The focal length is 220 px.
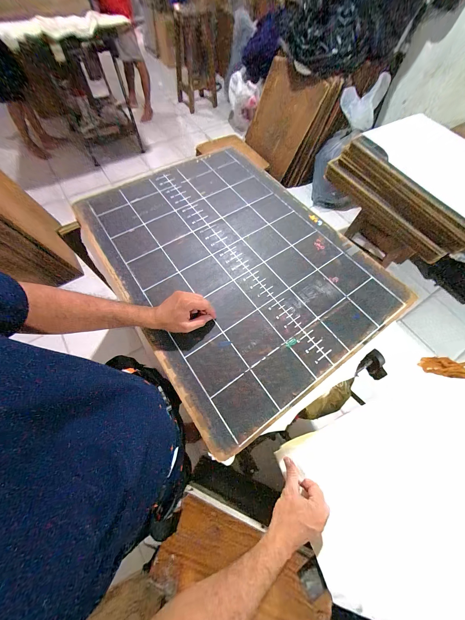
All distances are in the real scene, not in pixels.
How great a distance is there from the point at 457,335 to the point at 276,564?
1937mm

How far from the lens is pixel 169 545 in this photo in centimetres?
61.9

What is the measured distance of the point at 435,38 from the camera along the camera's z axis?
1577 mm

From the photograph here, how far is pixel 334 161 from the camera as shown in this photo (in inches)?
50.31

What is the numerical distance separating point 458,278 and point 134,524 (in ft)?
7.452

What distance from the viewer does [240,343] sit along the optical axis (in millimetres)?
491

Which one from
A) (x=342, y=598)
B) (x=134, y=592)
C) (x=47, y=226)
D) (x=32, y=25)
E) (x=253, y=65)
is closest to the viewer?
(x=342, y=598)

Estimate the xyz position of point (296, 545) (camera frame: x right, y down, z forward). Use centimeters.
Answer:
(10.1, 37.3, 35.2)

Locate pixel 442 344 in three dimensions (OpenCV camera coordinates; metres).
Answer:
(1.404, 0.233, 1.484)

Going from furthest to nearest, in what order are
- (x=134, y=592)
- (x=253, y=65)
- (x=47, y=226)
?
(x=253, y=65) → (x=47, y=226) → (x=134, y=592)

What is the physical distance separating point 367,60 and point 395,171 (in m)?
1.121

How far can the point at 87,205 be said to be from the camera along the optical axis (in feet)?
2.151

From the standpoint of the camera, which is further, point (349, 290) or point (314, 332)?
point (349, 290)

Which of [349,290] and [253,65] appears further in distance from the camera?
[253,65]

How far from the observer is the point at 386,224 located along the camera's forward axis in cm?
132.5

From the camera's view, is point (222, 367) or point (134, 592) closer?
point (222, 367)

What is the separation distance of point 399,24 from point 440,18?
0.352 m

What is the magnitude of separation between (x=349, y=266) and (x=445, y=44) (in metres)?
2.201

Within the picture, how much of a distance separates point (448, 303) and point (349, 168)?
1.314m

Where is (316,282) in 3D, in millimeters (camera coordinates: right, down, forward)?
(212, -68, 559)

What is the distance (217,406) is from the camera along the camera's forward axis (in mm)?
434

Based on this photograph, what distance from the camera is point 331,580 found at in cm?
38.0

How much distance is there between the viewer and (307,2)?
142.0 centimetres
